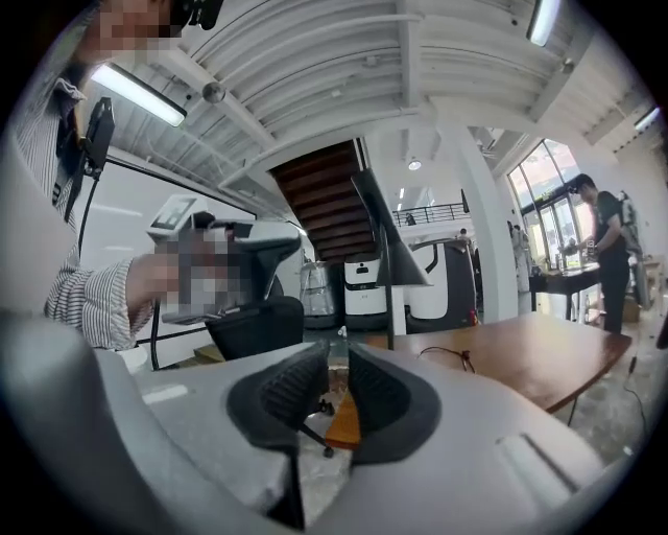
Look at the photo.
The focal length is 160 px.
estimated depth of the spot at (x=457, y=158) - 1.11 metres
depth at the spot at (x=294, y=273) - 3.65 metres
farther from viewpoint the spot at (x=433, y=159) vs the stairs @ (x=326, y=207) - the spot at (x=433, y=159)
